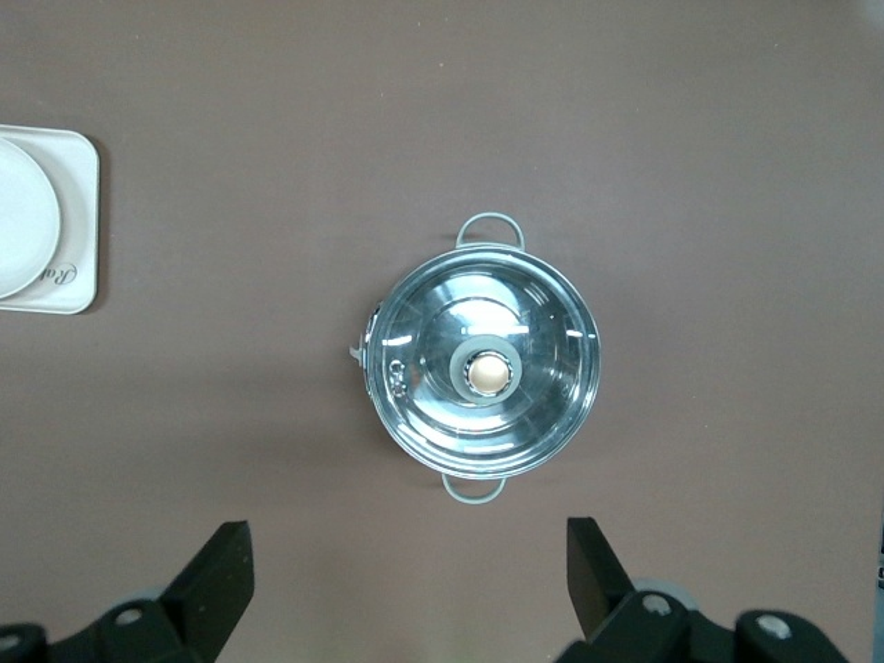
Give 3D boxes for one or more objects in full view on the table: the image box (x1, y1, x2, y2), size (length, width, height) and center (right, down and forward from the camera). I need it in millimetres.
1. silver metal pot: [351, 213, 599, 504], [279, 260, 161], [48, 50, 599] mm

